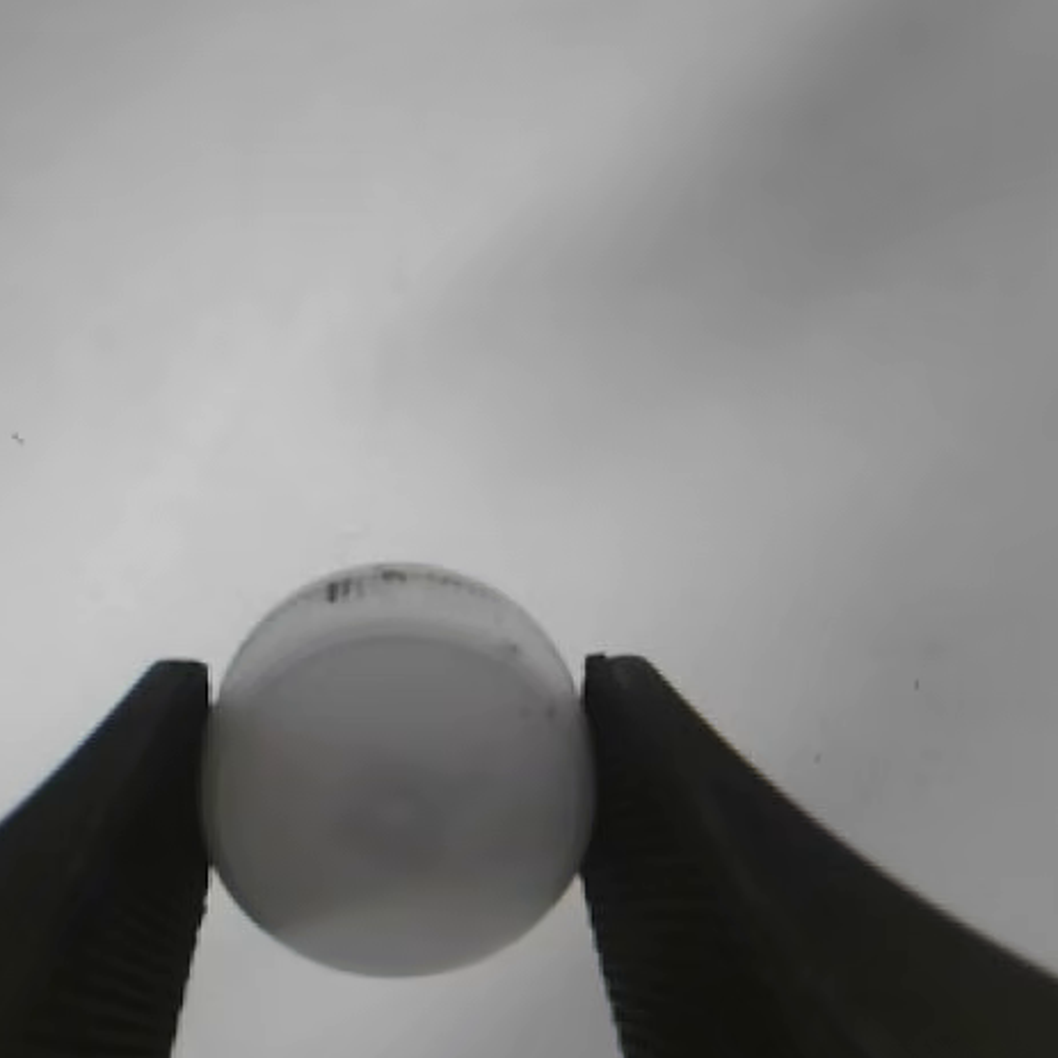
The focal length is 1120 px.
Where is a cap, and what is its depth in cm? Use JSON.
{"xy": [396, 771], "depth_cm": 11.8}
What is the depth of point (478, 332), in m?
0.24
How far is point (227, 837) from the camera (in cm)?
12.0
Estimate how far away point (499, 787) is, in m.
0.12
